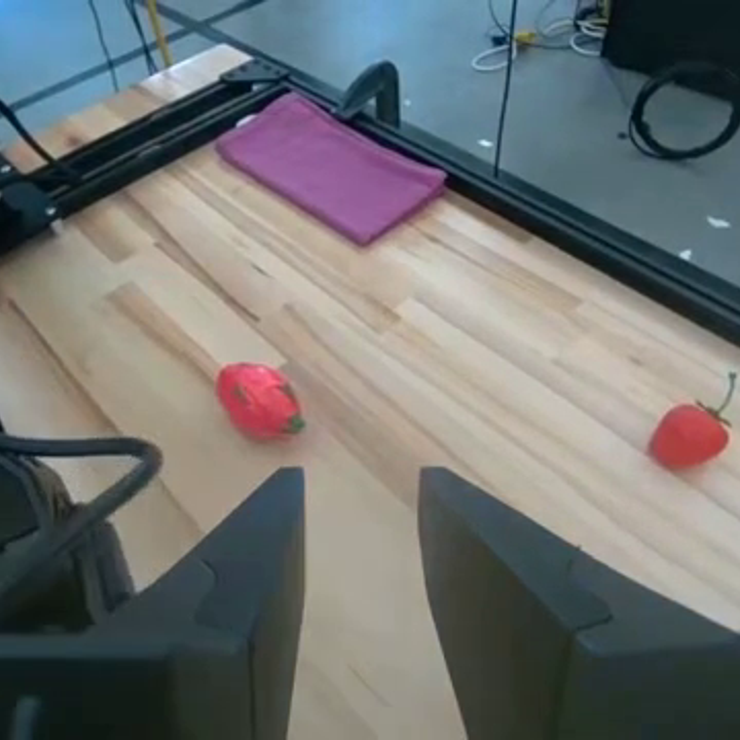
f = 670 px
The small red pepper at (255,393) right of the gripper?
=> no
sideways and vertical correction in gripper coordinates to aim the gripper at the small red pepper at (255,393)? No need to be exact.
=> 5 centimetres left and 12 centimetres down
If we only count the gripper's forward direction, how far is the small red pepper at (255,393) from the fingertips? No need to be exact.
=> 33 centimetres
